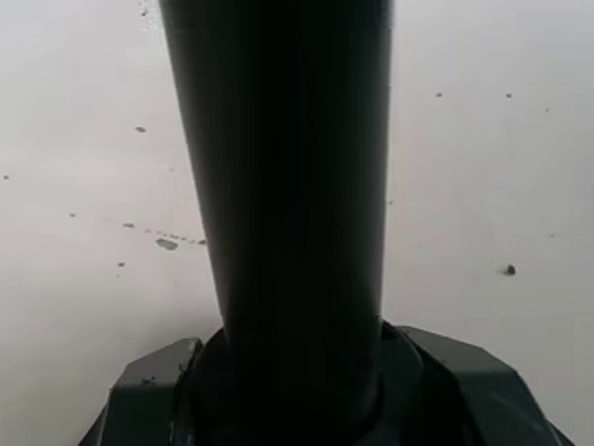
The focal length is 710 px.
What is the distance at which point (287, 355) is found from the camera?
0.07 metres

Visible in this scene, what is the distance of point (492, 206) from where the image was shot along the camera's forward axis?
0.15 metres

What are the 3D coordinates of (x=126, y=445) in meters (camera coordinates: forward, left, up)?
(0.065, 0.016, -0.021)

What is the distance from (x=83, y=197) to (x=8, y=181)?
0.02 meters

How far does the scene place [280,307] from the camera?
0.07m

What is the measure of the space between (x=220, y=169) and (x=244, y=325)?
1.7cm

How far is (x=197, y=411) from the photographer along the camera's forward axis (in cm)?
7.7

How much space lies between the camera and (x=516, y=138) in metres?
0.17

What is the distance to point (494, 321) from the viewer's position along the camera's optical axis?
0.411 feet

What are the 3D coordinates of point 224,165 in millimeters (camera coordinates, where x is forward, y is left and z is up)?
(58, 6, 5)

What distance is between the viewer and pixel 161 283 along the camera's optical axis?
0.13 m

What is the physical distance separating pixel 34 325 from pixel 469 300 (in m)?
0.08

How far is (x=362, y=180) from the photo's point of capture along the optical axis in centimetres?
6.1

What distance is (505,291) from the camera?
13.1cm

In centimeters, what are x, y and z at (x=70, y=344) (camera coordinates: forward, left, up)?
(11.5, 3.8, -2.0)

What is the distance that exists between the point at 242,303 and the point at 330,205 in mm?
14
